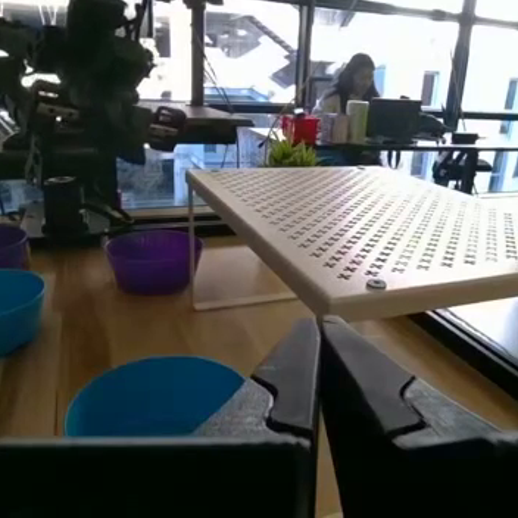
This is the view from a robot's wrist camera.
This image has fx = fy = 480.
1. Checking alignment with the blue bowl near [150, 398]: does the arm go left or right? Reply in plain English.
For the blue bowl near [150, 398], it's left.
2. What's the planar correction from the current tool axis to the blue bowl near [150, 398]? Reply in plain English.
You'd move 4.0 inches to the left and 6.3 inches down.
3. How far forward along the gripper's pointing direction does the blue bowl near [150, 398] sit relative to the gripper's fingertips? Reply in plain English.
It's 7.5 inches.
